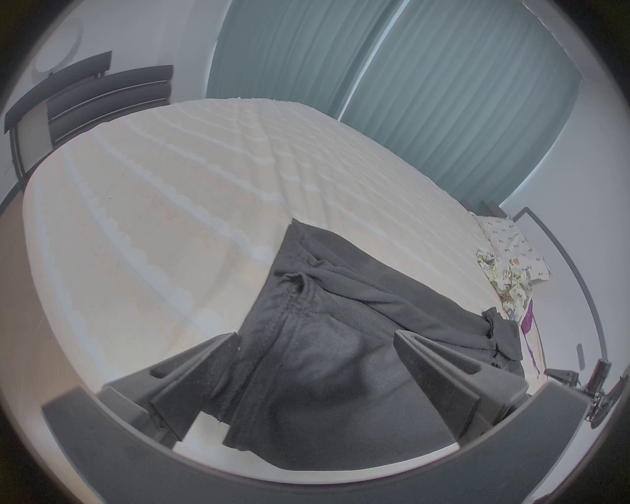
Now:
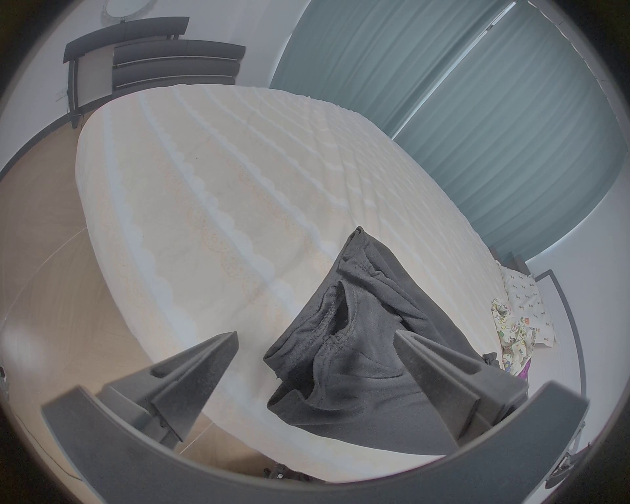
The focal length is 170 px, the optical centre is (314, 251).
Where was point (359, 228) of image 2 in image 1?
[293, 221]
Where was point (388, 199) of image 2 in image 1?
[336, 178]
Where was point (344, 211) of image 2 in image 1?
[278, 206]
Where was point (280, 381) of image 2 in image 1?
[225, 425]
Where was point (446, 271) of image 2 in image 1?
[419, 238]
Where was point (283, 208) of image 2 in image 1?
[201, 223]
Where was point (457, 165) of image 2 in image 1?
[409, 129]
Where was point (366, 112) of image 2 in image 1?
[306, 99]
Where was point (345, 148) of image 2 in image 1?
[279, 139]
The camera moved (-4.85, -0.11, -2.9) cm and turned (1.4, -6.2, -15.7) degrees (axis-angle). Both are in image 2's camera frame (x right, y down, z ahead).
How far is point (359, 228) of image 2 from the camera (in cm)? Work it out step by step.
Same point in image 1: (293, 221)
Lens distortion: small
Without the rotation = (293, 221) rotated by (-1.4, 6.2, 15.7) degrees = (320, 223)
Disparity in x = 320 − 359 = -39 px
Pixels from centre = 320 − 314 = 6 px
Depth = (focal length × move right − pixels from centre × move ahead) / disparity = (170 × (-4.85) − 6 × (-2.9)) / (-39) = (-824.5 − (-17.4)) / (-39) = -807.1 / (-39) = 20.7 cm
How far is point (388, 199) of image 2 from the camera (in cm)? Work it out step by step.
Same point in image 1: (336, 178)
Lens distortion: too large to triangulate
Depth by eye ≈ 35.5 cm
